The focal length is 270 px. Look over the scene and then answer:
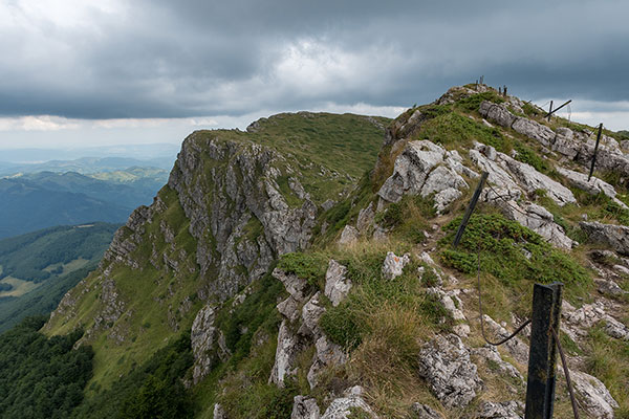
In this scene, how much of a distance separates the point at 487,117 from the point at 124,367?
104113 mm

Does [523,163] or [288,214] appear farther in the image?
[288,214]

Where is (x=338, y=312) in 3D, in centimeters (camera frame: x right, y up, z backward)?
(64, -281, -738)

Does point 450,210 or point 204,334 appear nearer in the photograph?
point 450,210

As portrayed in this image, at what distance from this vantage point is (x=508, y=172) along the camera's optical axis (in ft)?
48.1

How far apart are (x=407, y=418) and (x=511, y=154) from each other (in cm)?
1687

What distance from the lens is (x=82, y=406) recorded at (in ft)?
235

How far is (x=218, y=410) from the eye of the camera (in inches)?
489

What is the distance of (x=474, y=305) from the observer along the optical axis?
7473 millimetres

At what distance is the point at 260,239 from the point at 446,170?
212ft

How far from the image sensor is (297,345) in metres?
9.14

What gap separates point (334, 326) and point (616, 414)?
17.9 ft

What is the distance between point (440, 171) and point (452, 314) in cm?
902

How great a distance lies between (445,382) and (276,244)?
64.4m

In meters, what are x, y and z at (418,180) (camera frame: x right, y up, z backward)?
(5.46, 1.51, -14.18)

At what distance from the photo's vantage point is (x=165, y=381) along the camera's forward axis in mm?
29859

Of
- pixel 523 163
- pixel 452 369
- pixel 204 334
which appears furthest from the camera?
pixel 204 334

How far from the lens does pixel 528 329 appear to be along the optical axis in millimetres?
7047

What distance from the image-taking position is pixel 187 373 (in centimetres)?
3591

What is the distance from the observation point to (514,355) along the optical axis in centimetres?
625

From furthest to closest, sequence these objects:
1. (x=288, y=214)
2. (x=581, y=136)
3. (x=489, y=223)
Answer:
(x=288, y=214) > (x=581, y=136) > (x=489, y=223)

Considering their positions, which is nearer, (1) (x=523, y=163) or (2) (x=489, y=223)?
(2) (x=489, y=223)

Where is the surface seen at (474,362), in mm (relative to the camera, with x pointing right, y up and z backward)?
(3291, -3161, -5574)
